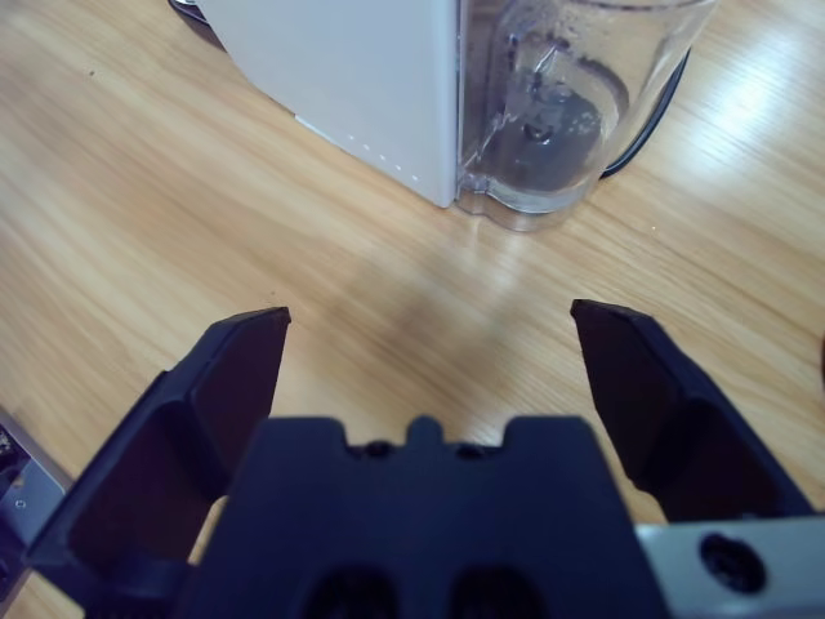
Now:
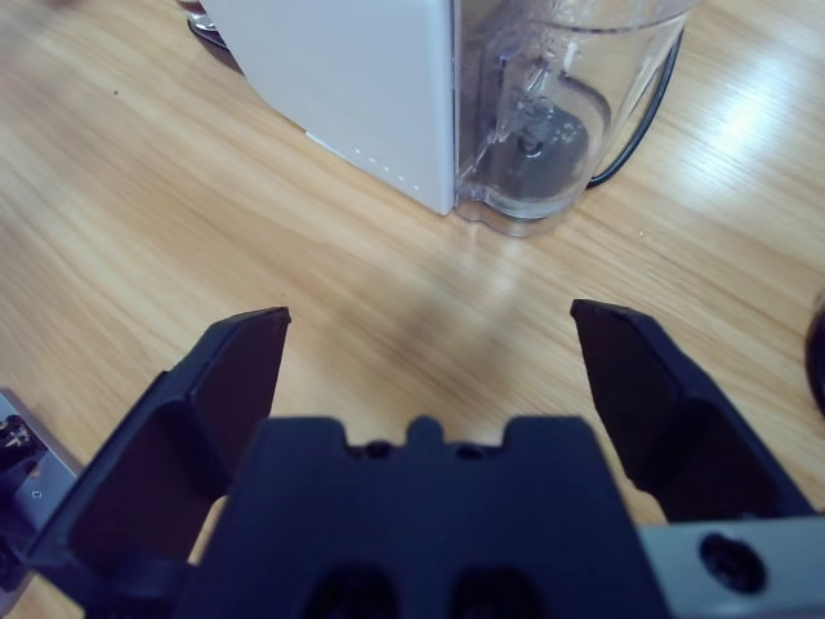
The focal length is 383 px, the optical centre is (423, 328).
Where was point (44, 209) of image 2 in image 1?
[19, 200]
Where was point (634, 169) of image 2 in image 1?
[648, 158]
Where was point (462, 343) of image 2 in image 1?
[463, 345]
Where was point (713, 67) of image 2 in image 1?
[731, 48]
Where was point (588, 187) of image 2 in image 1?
[600, 179]
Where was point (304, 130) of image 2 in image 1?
[294, 114]
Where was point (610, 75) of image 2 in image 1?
[637, 58]
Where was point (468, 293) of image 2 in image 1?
[470, 291]
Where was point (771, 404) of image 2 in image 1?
[785, 409]
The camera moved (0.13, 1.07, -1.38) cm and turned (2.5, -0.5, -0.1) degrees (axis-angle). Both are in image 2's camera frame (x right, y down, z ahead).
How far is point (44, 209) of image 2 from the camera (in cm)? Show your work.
Same point in image 1: (19, 200)
Lens distortion: too large to triangulate
Estimated depth ≈ 29.0 cm
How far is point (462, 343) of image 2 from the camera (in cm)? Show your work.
Same point in image 1: (463, 345)
Lens distortion: small
Without the rotation = (463, 345) rotated by (-2.5, 0.5, 0.1) degrees = (466, 362)
Shift in y = 362 − 343 = 19 px
Pixels from centre = 362 − 328 = 34 px
Depth = (focal length × move down − pixels from centre × move ahead) ÷ shift = (383 × 1.07 − 34 × (-1.38)) ÷ 19 = (409.81 − (-46.92)) ÷ 19 = 456.73 ÷ 19 = 24.0 cm
